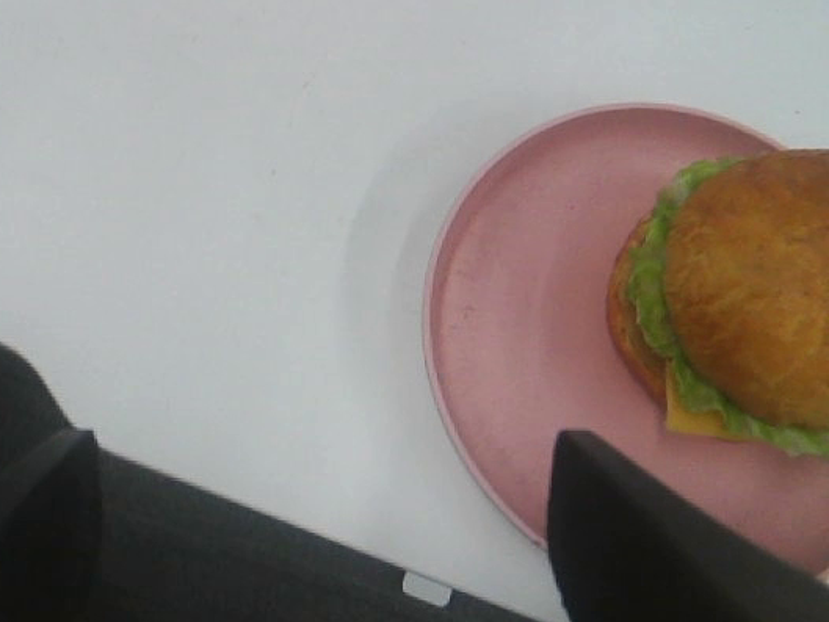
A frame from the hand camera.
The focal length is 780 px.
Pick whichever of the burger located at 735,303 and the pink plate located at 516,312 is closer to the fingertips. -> The burger.
